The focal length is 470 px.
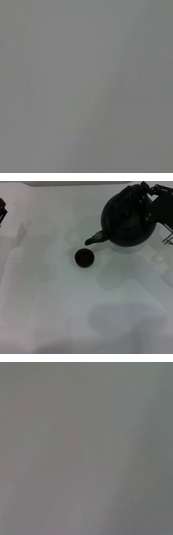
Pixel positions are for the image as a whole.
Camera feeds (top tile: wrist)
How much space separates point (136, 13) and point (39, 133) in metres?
0.17

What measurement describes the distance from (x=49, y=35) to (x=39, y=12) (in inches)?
1.25

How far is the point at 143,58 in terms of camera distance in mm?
483

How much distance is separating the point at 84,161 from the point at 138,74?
109 millimetres

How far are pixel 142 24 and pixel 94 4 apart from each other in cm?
6.5

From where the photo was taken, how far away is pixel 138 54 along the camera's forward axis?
0.49 metres

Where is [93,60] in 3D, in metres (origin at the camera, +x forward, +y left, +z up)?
(0.513, -0.008, 0.028)

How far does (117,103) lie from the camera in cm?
49.0

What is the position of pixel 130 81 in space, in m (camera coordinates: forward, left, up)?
(0.486, -0.046, 0.005)

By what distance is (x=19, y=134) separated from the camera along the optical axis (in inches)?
21.58

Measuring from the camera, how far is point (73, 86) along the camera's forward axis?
52.1 centimetres

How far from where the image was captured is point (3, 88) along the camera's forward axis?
56.9 centimetres

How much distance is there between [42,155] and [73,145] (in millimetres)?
44

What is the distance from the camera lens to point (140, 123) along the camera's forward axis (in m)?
0.47

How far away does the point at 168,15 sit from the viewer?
477 mm

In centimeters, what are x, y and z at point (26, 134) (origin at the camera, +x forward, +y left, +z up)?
(54.3, 7.0, -5.6)

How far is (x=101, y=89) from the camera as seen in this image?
50.3cm
